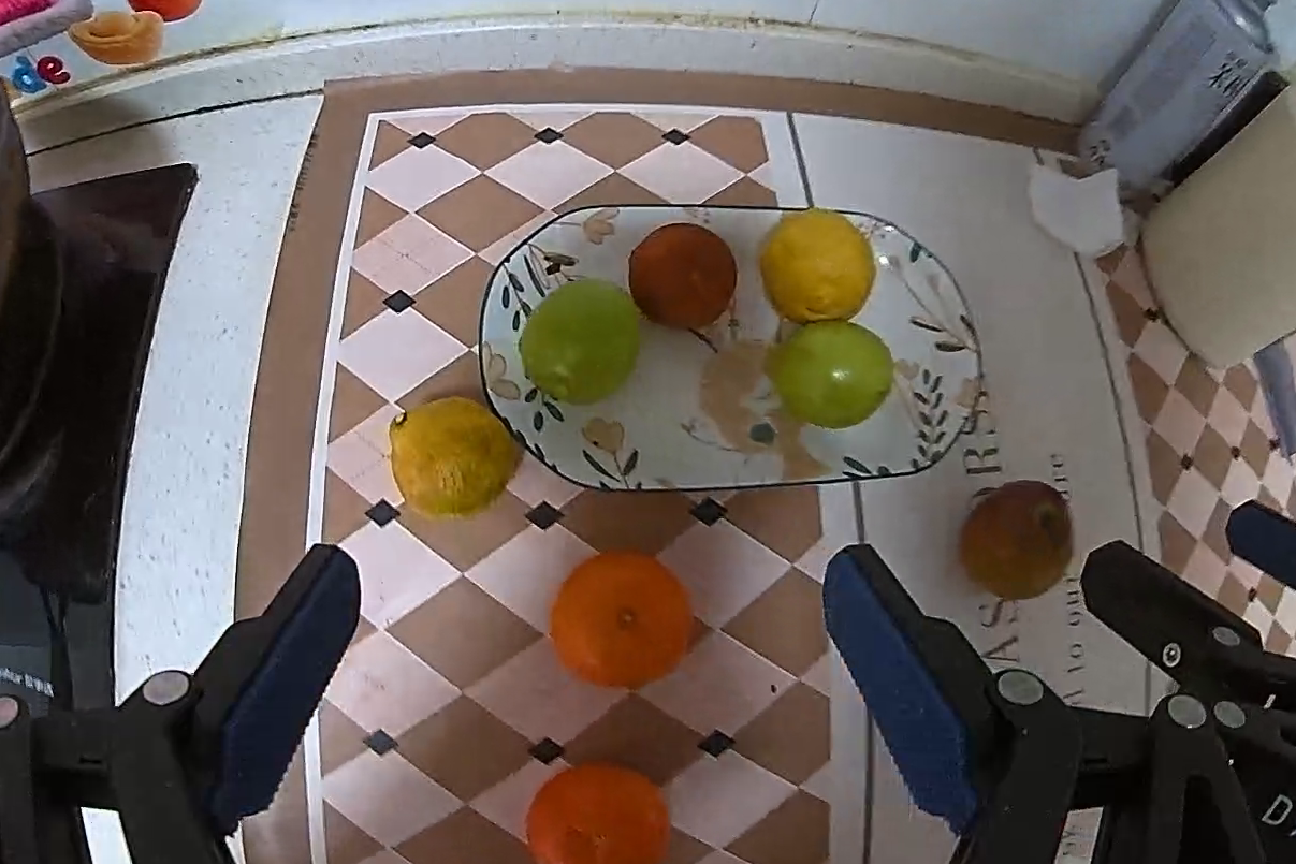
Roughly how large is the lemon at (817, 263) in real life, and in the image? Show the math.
Real size ≈ 5.8 cm
Endpoints: (806, 210), (829, 320)
Size in pixels = sqrt((829 - 806)^2 + (320 - 210)^2) = 112 px
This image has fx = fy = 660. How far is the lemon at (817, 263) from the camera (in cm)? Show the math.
Depth = focal length * real size / size in pixels = 660 * 5.8 / 112 = 34.2 cm
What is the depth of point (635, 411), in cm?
34.1
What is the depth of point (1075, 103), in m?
0.425
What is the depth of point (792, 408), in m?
0.315
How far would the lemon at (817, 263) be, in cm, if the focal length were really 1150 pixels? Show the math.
Depth = focal length * real size / size in pixels = 1150 * 5.8 / 112 = 59.6 cm
